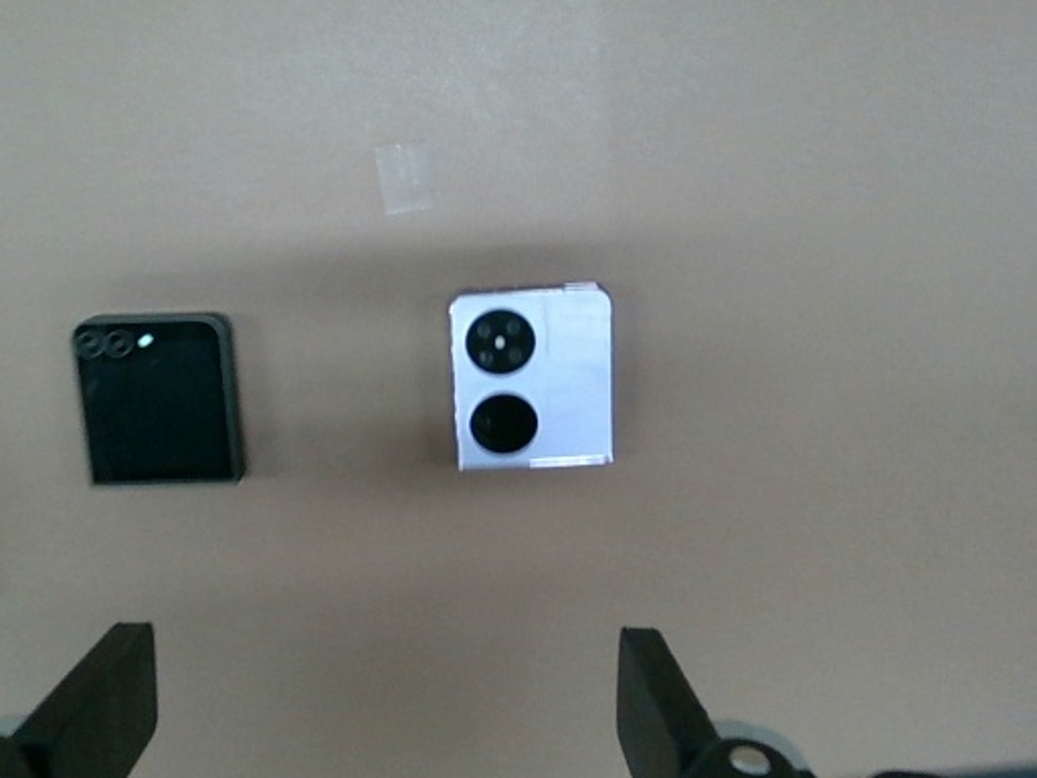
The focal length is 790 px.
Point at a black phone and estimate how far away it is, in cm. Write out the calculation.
Position in the image: (156, 374)
Edge pixels: (154, 313), (162, 481)
Size in pixels = √((162 − 154)² + (481 − 313)²) = 168 px
True size ≈ 8.4 cm
Distance from the camera = focal length × true size / size in pixels = 790 × 8.4 / 168 = 39.5 cm
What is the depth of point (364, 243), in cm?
37.1
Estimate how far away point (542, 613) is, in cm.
41.2
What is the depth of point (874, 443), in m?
0.39
